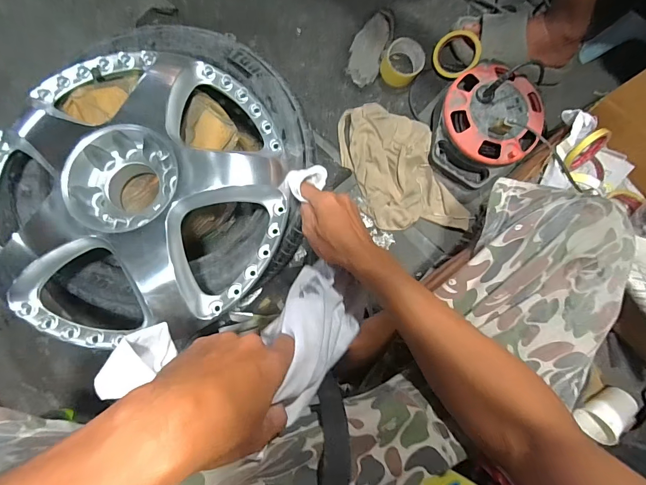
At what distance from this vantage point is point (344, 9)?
825mm

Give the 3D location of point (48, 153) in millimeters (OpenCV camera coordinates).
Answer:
(-367, -119, 467)

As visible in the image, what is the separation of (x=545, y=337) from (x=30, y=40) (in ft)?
3.57

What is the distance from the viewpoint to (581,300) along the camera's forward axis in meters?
0.37

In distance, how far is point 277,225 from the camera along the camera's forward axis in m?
0.51

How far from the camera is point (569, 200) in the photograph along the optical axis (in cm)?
39.1

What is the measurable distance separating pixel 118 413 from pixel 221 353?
0.07 meters

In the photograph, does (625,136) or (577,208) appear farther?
(625,136)

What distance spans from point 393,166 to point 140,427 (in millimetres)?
664

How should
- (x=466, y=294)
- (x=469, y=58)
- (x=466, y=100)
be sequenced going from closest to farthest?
(x=466, y=294) < (x=466, y=100) < (x=469, y=58)

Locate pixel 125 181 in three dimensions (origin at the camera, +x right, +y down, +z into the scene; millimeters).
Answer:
(-296, -91, 528)

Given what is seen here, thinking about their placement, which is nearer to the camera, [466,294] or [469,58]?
[466,294]

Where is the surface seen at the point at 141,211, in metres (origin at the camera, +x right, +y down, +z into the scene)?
(-0.285, -0.049, 0.552)

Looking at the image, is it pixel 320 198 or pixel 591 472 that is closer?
pixel 591 472

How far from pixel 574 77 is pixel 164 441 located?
1.10 metres

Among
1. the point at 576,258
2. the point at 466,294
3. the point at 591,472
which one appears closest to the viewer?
the point at 591,472

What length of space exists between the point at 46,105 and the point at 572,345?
74.5cm

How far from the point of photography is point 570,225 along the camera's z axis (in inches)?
14.66

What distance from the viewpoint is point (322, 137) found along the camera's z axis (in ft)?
2.58

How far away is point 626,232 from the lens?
36.7 centimetres

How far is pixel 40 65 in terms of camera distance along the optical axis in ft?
2.42

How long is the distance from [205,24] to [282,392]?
84.5 centimetres

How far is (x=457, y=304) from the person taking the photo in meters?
0.43
